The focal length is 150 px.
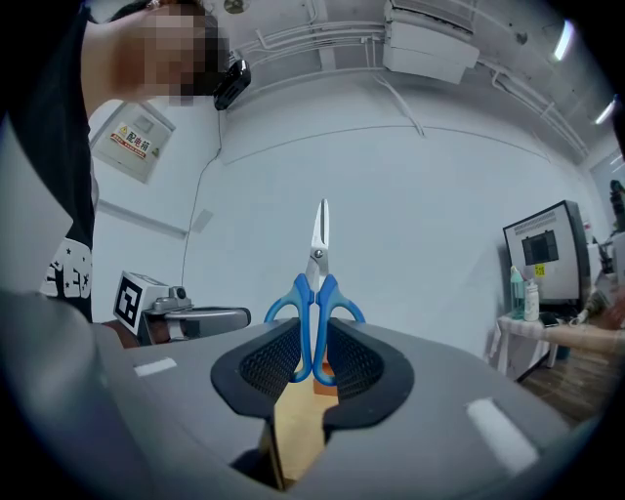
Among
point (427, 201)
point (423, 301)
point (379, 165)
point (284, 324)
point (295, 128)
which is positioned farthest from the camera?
point (295, 128)

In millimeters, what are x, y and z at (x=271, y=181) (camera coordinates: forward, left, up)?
(953, 290, 457)

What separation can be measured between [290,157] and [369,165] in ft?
1.811

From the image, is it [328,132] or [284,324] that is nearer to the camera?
[284,324]

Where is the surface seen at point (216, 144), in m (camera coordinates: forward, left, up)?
(1.126, 0.964, 1.020)

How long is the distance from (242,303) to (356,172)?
41.87 inches

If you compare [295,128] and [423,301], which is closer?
[423,301]

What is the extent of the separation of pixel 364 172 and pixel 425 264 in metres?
0.630

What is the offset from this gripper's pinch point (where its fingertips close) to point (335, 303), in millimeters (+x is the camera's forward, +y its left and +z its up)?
(4, -24, 9)

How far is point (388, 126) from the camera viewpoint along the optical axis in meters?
0.854

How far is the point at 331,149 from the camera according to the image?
90.6cm

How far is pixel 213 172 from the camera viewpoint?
104.0cm

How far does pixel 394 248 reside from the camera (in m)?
0.708

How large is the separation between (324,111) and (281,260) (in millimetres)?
1277

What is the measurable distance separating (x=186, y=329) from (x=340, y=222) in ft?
2.519

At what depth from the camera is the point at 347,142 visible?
2.935ft

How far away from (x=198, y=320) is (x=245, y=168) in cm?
122.2

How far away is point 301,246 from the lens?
817 mm

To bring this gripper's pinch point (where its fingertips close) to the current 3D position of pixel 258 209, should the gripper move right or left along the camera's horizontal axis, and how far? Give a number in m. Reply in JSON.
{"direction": "left", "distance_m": 0.362}

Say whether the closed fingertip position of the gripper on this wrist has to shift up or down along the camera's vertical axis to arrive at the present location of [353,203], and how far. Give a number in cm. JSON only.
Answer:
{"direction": "up", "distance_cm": 29.9}

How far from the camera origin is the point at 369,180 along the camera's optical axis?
80.8cm

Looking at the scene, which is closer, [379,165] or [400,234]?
[400,234]

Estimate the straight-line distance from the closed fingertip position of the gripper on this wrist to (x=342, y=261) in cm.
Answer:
66.6

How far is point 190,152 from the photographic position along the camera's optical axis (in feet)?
2.867

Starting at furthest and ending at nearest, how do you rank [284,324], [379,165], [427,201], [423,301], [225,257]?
[225,257]
[379,165]
[427,201]
[423,301]
[284,324]

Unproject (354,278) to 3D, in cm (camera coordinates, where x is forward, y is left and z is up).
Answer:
(72.3, -20.8, -16.1)

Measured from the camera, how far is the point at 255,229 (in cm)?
90.4
